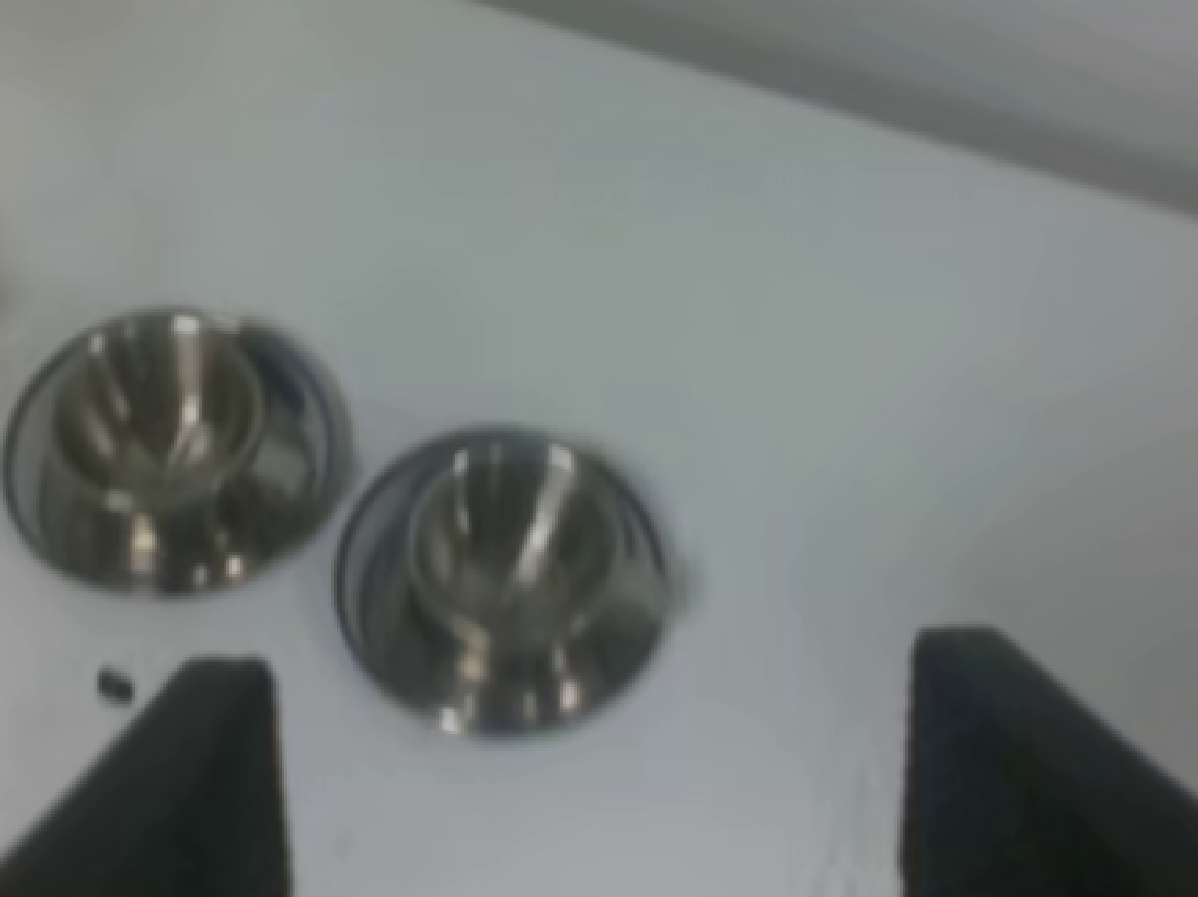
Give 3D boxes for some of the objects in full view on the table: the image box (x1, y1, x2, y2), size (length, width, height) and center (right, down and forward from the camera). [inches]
metal saucer: [334, 428, 668, 734]; [3.6, 2.9, 1.6]; [-1.1, 1.5, 18.4] in
round metal tray: [334, 428, 668, 734]; [3.5, 3.2, 0.7]; [-1.2, 1.5, 18.9] in
metal saucer: [3, 309, 351, 596]; [3.8, 2.7, 1.5]; [-4.7, 0.1, 18.7] in
round metal tray: [3, 309, 351, 596]; [3.8, 3.1, 0.7]; [-4.8, 0.1, 19.2] in

